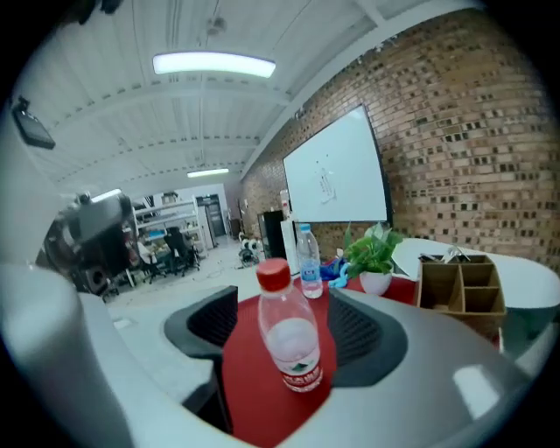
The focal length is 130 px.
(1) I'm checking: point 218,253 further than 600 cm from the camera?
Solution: No
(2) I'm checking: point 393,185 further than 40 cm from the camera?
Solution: Yes
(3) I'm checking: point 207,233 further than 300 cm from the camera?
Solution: Yes
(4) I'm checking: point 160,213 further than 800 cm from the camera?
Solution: No
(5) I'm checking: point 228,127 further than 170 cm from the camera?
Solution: Yes
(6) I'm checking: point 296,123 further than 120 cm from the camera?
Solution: Yes
